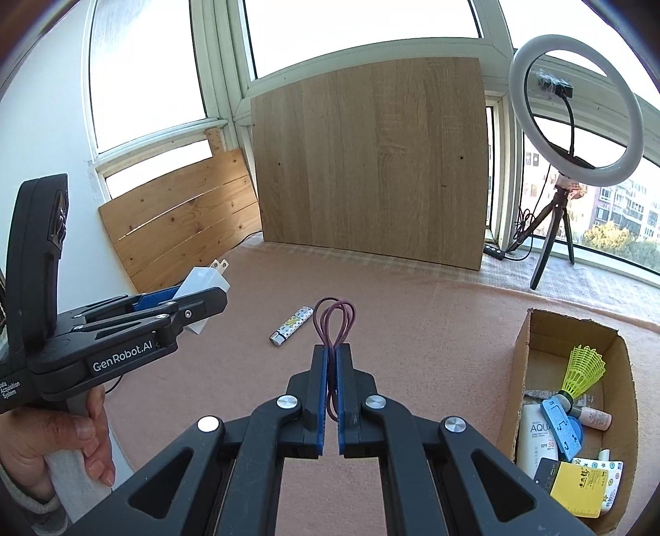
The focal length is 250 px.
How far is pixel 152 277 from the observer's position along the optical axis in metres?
0.501

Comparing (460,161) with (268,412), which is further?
(460,161)

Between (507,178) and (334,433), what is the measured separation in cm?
52.8

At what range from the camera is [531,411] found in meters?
0.174

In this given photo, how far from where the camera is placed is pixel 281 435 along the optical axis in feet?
0.216

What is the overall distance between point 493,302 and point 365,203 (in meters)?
0.312

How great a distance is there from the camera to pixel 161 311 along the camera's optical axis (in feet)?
0.381

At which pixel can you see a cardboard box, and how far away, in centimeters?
[522, 342], 23.0 centimeters

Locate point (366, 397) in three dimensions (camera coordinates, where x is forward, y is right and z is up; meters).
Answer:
(0.084, 0.012, -0.040)

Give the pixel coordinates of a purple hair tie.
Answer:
(333,320)

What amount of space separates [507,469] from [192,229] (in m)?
0.703

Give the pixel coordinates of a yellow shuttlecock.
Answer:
(584, 369)

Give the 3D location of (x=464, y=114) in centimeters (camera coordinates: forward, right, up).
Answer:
(32.1, 23.0, 29.8)

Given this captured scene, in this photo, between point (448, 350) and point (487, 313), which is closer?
point (448, 350)

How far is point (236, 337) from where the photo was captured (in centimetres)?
39.0

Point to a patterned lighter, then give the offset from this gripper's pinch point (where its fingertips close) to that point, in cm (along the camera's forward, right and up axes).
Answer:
(291, 326), offset (25.0, -6.1, -2.4)

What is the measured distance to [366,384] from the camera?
0.303 ft

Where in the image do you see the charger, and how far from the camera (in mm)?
(204, 285), 168 mm

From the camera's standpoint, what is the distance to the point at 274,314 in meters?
0.422

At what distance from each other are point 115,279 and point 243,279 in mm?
317

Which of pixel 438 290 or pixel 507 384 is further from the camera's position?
pixel 438 290

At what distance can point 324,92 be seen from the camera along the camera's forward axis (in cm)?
42.8
